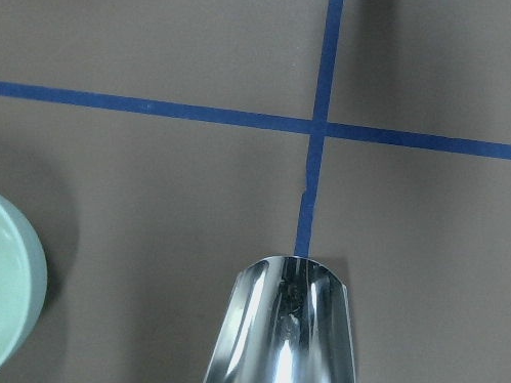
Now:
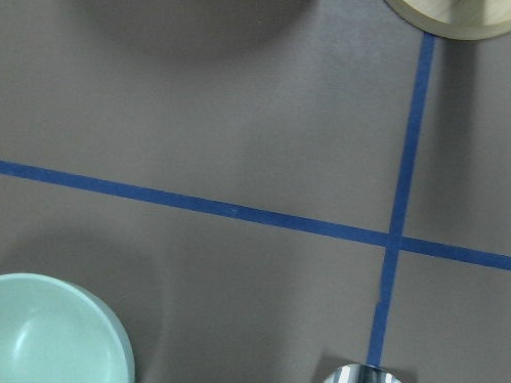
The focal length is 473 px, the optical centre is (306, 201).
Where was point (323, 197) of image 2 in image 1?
[241, 86]
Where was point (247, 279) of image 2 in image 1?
[166, 176]
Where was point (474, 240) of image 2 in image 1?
[402, 121]
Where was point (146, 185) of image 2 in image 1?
[57, 86]
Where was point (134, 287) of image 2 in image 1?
[49, 191]
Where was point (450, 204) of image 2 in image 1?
[374, 86]
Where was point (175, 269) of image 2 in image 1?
[91, 171]
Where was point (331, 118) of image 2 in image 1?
[246, 3]
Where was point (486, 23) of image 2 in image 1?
out of view
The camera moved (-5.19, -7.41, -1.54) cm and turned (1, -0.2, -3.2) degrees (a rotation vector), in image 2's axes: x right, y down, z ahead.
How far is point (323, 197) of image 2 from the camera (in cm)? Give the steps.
Same point in image 1: (241, 86)
Lens distortion: small
With the camera's turn undone = (241, 86) rotated by (-1, 0.2, 3.2) degrees = (249, 91)
Disparity in y = 91 - 197 = -106 px
Pixels from centre = 91 - 201 = -110 px
Depth = (focal length * move down - pixels from centre * move ahead) / disparity = (473 * (-7.41) - (-110) * (-1.54)) / (-106) = (-3504.93 - 169.4) / (-106) = -3674.33 / (-106) = 34.7 cm
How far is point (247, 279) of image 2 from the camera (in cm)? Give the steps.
Same point in image 1: (166, 176)
Lens distortion: small
With the camera's turn undone = (166, 176) rotated by (-1, 0.2, 3.2) degrees = (169, 177)
Disparity in y = 177 - 279 = -102 px
Pixels from centre = 177 - 201 = -24 px
Depth = (focal length * move down - pixels from centre * move ahead) / disparity = (473 * (-7.41) - (-24) * (-1.54)) / (-102) = (-3504.93 - 36.96) / (-102) = -3541.89 / (-102) = 34.7 cm
